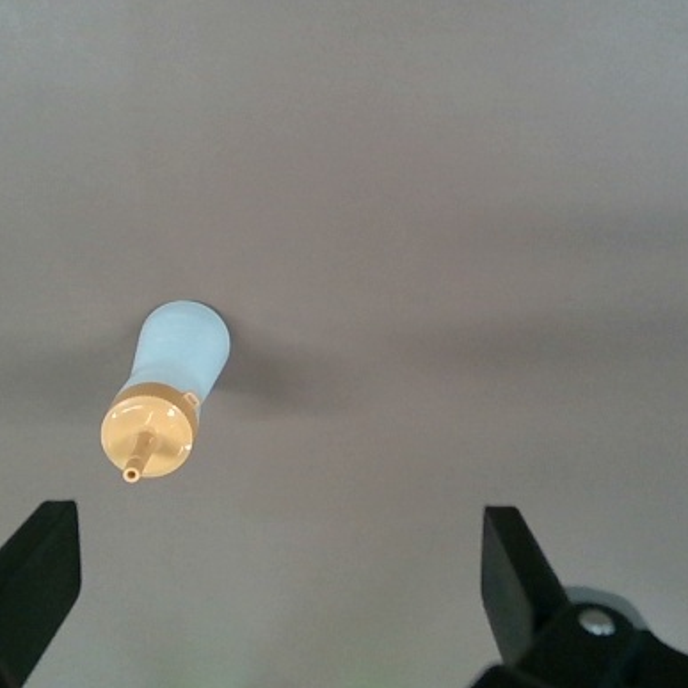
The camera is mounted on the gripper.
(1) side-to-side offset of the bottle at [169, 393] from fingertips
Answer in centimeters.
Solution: left by 8.1cm
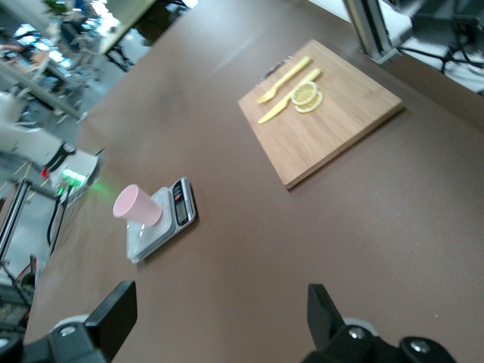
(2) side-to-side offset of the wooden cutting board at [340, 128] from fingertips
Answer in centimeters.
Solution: right by 18.6cm
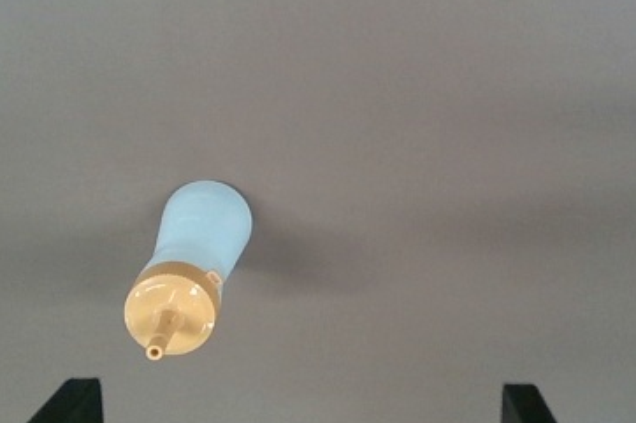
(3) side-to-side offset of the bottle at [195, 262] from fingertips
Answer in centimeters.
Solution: left by 8.2cm
